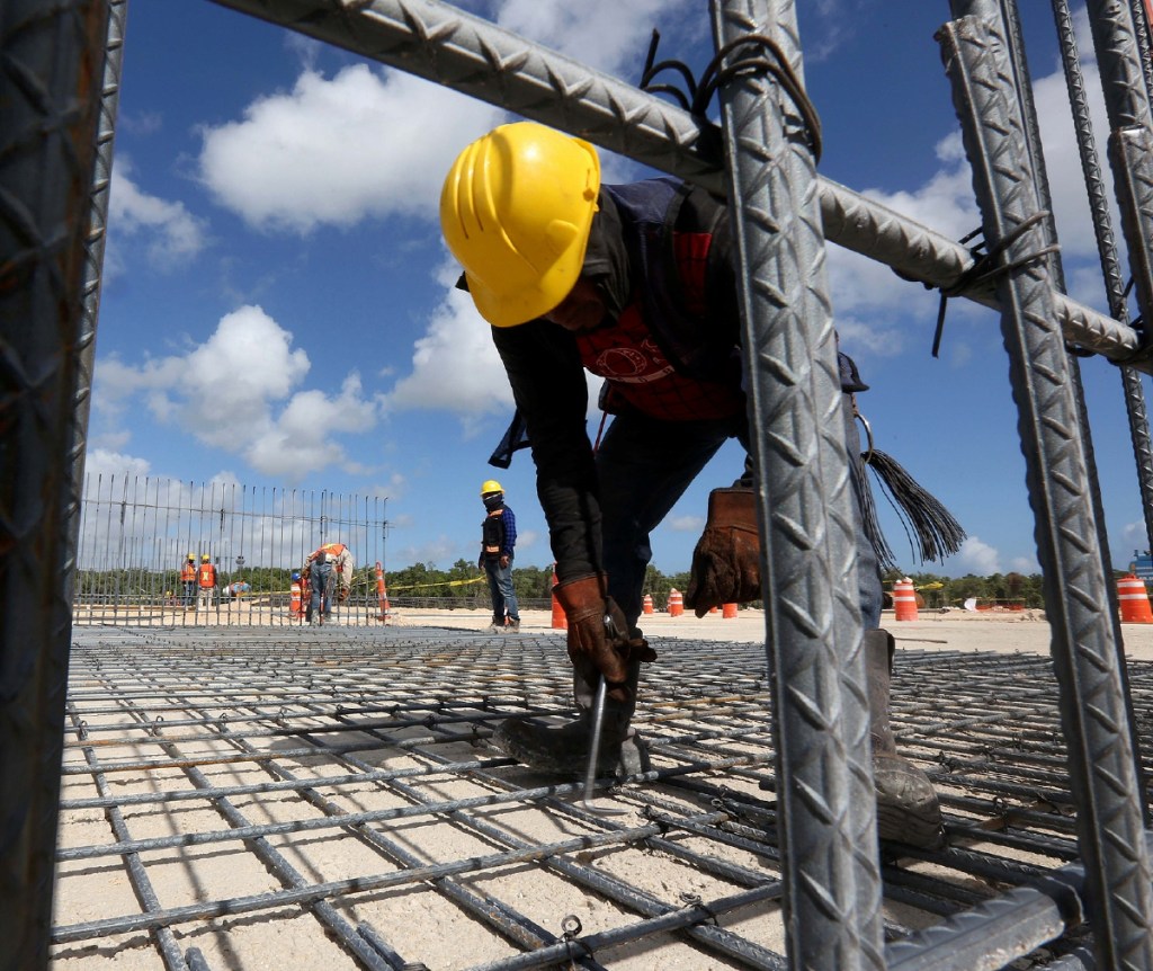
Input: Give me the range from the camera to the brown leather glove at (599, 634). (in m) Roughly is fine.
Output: 1.59
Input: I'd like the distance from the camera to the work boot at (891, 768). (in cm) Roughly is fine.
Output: 131
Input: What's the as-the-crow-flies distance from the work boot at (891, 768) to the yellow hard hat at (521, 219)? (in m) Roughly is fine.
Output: 0.85
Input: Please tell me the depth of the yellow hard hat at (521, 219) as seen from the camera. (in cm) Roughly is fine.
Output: 140
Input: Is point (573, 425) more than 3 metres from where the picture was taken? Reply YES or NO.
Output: NO
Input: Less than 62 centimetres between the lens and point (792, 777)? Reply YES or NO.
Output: NO
